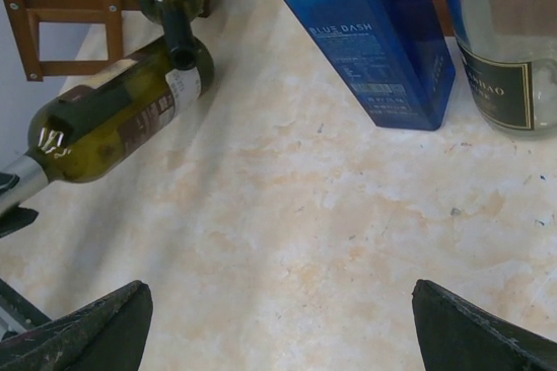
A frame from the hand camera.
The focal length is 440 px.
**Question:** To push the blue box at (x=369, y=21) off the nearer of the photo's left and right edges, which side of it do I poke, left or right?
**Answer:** left

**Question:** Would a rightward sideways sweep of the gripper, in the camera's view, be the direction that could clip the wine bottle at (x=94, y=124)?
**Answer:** no

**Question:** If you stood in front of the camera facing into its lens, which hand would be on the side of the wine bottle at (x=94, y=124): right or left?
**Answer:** right

